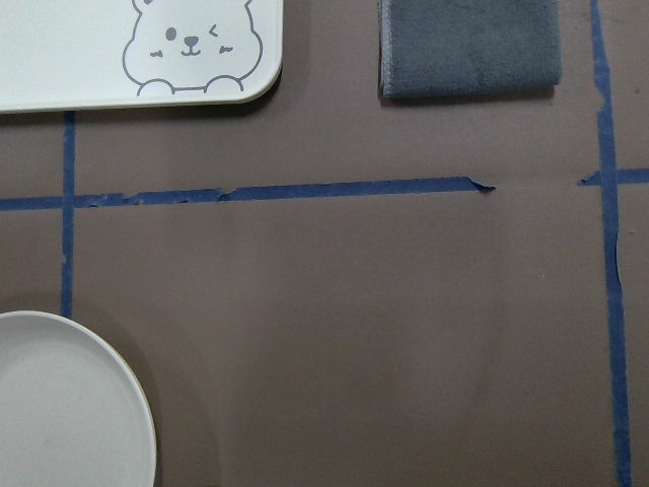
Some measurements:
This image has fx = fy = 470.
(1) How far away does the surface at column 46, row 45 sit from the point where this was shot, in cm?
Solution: 38 centimetres
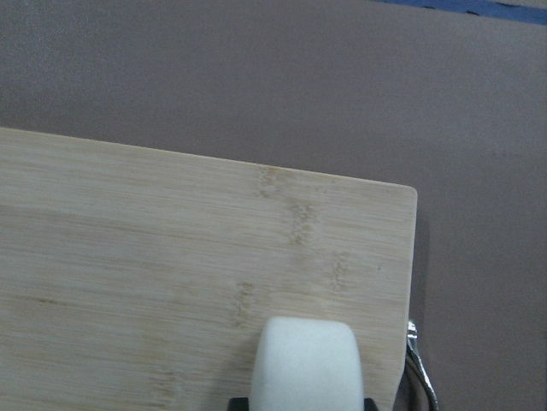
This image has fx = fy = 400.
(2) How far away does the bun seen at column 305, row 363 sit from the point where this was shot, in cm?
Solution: 14 centimetres
